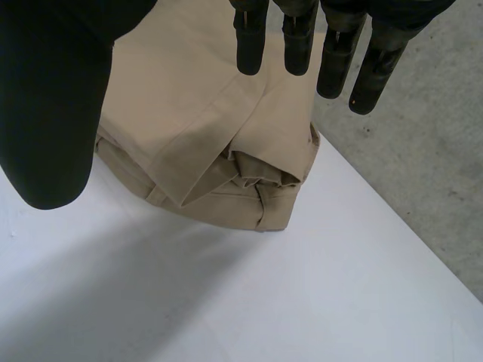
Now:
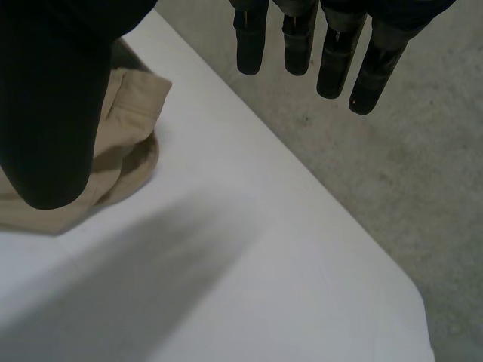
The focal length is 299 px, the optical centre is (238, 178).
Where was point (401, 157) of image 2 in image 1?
[475, 173]
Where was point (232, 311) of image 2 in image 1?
[312, 331]
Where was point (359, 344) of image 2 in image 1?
out of view
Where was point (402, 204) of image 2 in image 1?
[475, 222]
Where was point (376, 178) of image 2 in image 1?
[444, 193]
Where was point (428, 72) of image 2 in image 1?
out of view
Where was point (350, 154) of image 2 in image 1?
[415, 167]
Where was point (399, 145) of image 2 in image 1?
[473, 160]
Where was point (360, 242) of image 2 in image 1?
[426, 261]
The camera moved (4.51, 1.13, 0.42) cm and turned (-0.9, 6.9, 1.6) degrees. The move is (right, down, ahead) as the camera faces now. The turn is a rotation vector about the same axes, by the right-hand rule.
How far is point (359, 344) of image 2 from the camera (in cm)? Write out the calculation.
Match in image 1: out of view, so can't triangulate
Estimated depth ≈ 36.7 cm
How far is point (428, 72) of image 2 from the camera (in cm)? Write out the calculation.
Match in image 1: out of view, so can't triangulate
Estimated depth ≈ 53.5 cm
